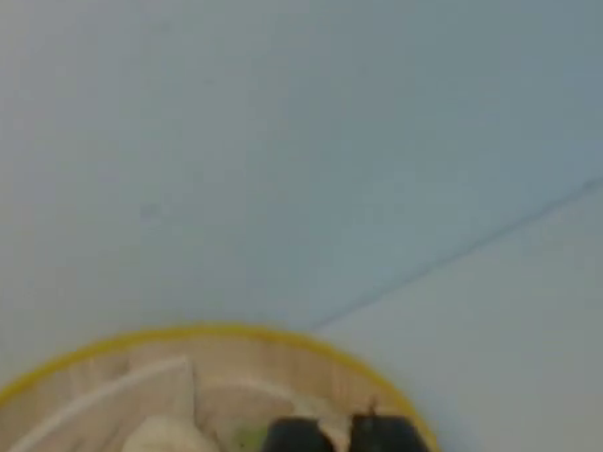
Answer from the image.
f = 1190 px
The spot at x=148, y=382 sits 67 cm from the camera.
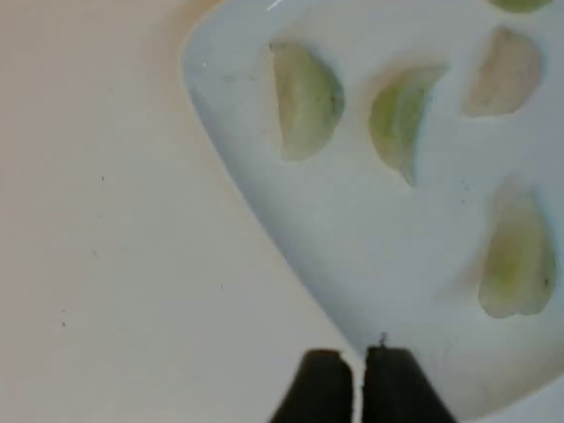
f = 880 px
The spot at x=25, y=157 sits 44 cm from the camera.
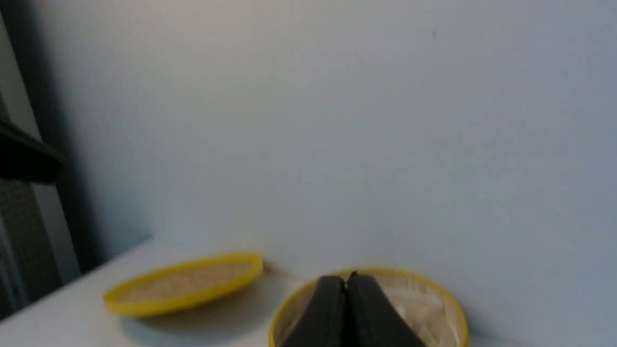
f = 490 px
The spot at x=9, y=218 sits 79 cm from the camera.
